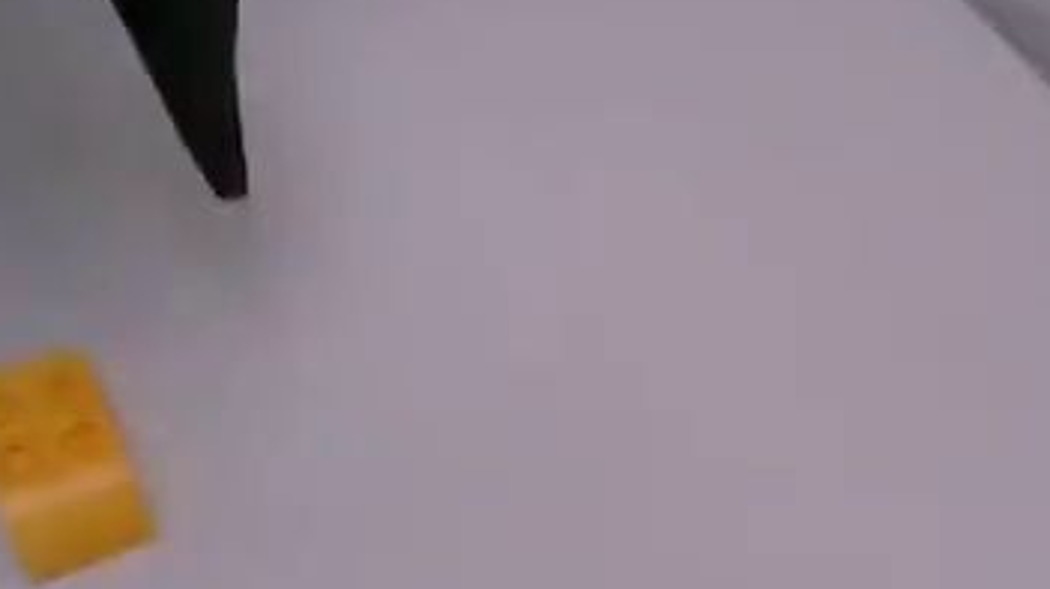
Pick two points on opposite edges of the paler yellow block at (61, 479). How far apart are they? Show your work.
Physical size ≈ 5.7 cm
Edge pixels: (16, 361), (93, 560)
Size in the image = √((93 - 16)² + (560 - 361)²) = 213 px
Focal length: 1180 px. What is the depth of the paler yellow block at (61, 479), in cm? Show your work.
Depth = focal length · physical size / size in the image = 1180 · 5.7 / 213 = 31.6 cm
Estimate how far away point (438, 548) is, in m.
0.325
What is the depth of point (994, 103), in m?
0.496
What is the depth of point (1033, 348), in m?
0.422
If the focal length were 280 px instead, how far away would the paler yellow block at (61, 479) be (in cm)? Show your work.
Depth = focal length · physical size / size in the image = 280 · 5.7 / 213 = 7.5 cm
